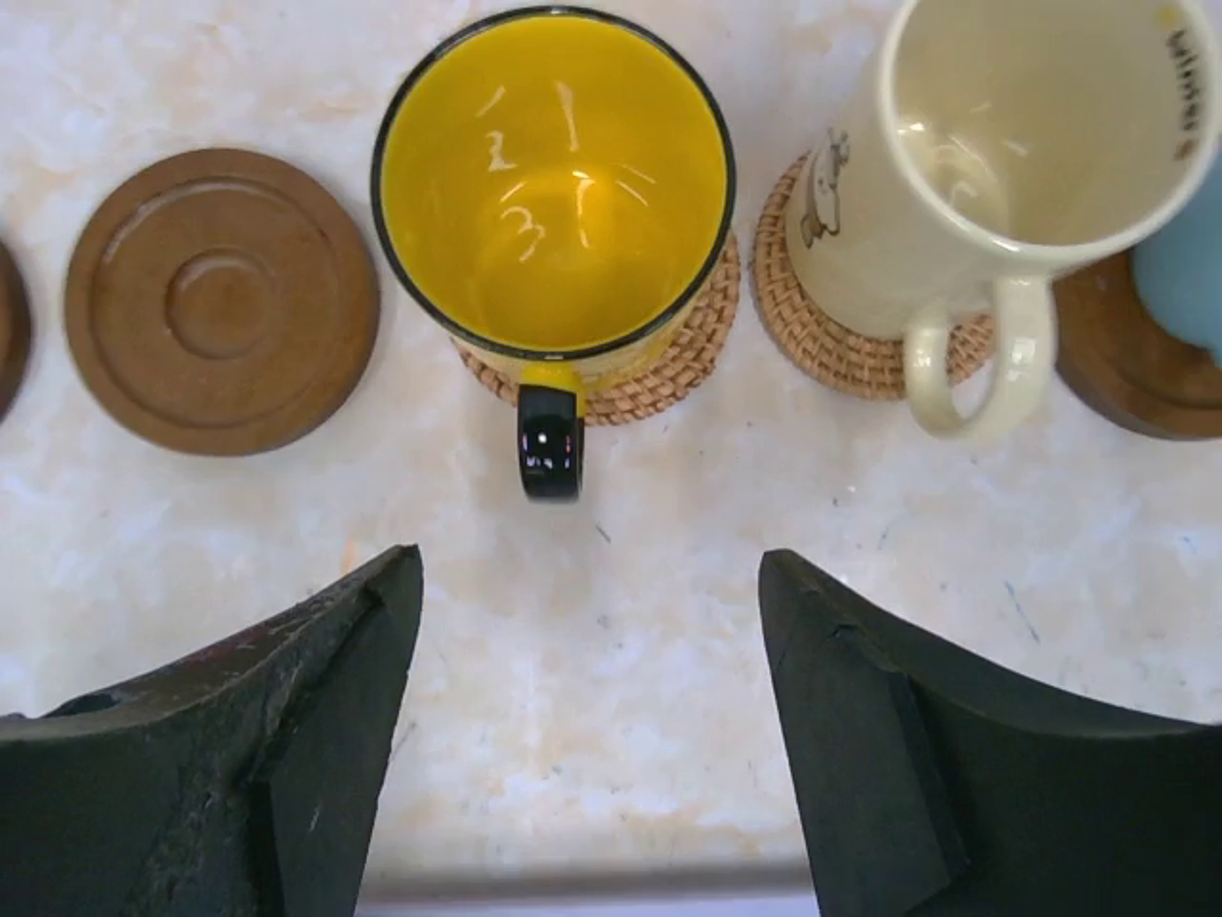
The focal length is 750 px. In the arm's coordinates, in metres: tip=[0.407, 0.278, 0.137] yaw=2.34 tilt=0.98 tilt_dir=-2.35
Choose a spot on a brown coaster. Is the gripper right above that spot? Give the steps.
Brown coaster: at (222, 291)
Going straight down, the gripper lands at: (604, 556)
Error right in the image ≈ -0.137 m
Error up in the image ≈ 0.093 m
Image right, in the arm's axes = (cos(yaw), sin(yaw)) = (cos(2.34), sin(2.34)) = (-0.696, 0.718)
Image up, in the arm's axes = (-sin(yaw), cos(yaw)) = (-0.718, -0.696)
Move = error right × image right + error up × image up = -0.137 × (-0.696, 0.718) + 0.093 × (-0.718, -0.696) = (0.029, -0.163) m
Target = tip + move = (0.407, 0.278) + (0.029, -0.163) = (0.436, 0.115) m
Length of the move = √(0.029² + (-0.163)²) = 0.166 m
Lined up (within 0.02 m)? 0.166 ≥ 0.02, so no
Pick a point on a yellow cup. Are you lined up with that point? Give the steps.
Yellow cup: at (554, 157)
Going straight down, the gripper lands at: (604, 556)
Error right in the image ≈ -0.015 m
Error up in the image ≈ 0.122 m
Image right, in the arm's axes = (cos(yaw), sin(yaw)) = (cos(2.34), sin(2.34)) = (-0.696, 0.718)
Image up, in the arm's axes = (-sin(yaw), cos(yaw)) = (-0.718, -0.696)
Move = error right × image right + error up × image up = -0.015 × (-0.696, 0.718) + 0.122 × (-0.718, -0.696) = (-0.077, -0.096) m
Target = tip + move = (0.407, 0.278) + (-0.077, -0.096) = (0.330, 0.182) m
Length of the move = √((-0.077)² + (-0.096)²) = 0.123 m
Lined up (within 0.02 m)? 0.123 ≥ 0.02, so no
